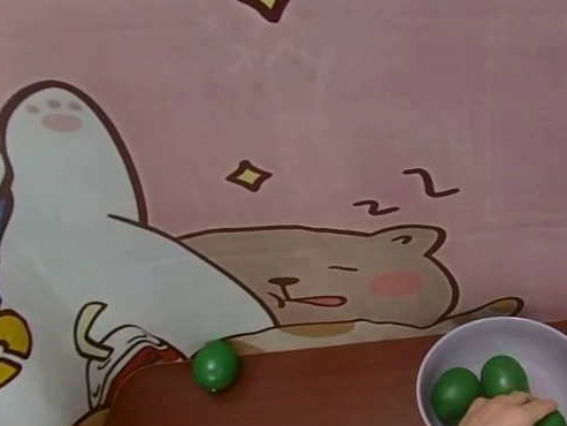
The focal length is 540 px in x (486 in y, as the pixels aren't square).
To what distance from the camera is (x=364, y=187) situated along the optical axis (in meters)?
0.523

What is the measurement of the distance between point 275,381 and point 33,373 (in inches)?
10.99

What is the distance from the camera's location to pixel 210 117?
1.577 feet

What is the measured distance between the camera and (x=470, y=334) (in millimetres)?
623

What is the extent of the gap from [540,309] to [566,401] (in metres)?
0.145

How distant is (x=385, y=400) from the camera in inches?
27.18

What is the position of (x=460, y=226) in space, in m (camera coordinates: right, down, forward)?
(0.183, 0.014, 0.551)

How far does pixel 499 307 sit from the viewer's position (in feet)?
2.190

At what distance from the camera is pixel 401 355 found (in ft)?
2.428

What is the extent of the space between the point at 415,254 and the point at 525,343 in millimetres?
190

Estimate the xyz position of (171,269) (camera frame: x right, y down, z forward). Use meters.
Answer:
(-0.123, 0.073, 0.673)

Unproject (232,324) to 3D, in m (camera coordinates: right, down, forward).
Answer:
(-0.067, 0.168, 0.767)

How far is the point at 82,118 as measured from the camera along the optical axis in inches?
19.79

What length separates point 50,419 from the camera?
70.0cm

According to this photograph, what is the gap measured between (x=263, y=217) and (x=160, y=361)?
403 mm

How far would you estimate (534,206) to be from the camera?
0.516 meters
